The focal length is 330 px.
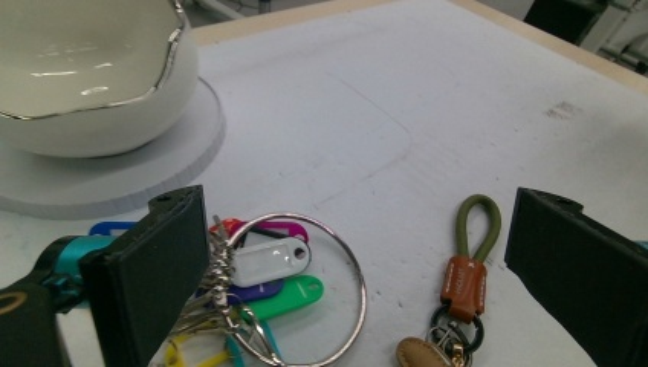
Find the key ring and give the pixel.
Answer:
[306,288]

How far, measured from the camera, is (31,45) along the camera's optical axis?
21.9 centimetres

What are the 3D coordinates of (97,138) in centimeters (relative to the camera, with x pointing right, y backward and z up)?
(-12.6, -18.3, 2.5)

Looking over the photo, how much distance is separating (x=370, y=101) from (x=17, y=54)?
26.9cm

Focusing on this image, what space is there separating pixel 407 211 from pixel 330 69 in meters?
0.193

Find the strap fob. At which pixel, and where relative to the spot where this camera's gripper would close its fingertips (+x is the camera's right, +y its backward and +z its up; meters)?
(468, 268), offset (0.078, -0.088, -0.044)

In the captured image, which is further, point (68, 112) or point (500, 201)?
point (500, 201)

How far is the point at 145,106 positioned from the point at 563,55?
530 millimetres

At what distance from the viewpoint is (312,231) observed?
8.70 inches

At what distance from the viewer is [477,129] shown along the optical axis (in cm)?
31.8

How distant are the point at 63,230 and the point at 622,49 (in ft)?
7.846

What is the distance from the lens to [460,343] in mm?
177

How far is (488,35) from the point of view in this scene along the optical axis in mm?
468

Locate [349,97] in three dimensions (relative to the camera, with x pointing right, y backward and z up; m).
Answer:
(0.025, -0.328, 0.085)

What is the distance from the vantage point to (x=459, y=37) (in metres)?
0.453

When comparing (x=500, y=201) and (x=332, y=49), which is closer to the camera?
(x=500, y=201)

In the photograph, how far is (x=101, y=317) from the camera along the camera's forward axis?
0.186 feet

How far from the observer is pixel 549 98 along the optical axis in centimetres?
37.3

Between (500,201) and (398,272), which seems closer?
(398,272)
